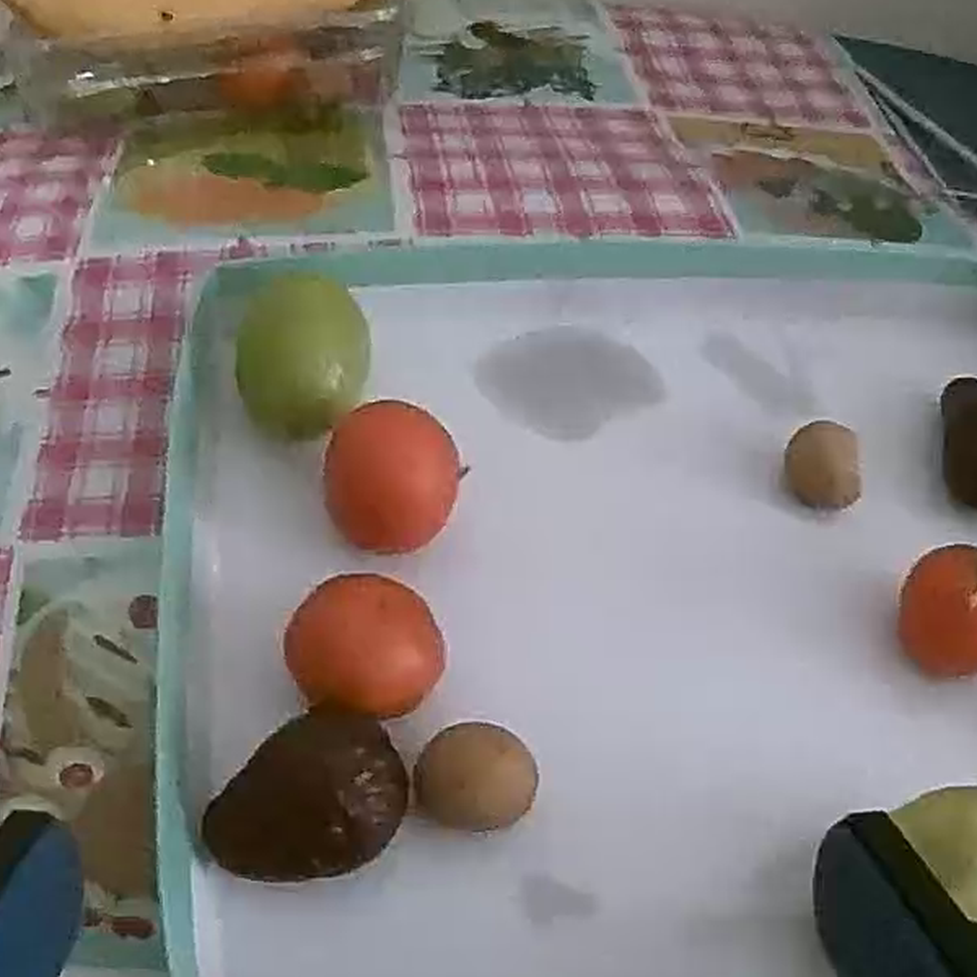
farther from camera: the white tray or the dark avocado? The white tray
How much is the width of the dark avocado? 44 mm
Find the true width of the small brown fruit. 27 mm
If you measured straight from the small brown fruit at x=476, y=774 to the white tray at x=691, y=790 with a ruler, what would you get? 58 mm
